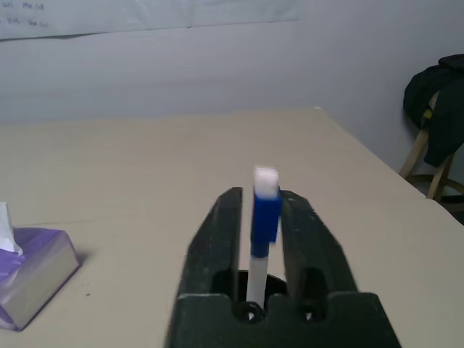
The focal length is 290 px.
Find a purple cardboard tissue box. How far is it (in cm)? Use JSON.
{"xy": [32, 275], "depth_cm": 30.7}
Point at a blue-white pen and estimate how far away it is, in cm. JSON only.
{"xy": [268, 202], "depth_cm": 11.2}
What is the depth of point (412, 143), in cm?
158.7
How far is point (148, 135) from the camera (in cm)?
85.3
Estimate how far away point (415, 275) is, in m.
0.335
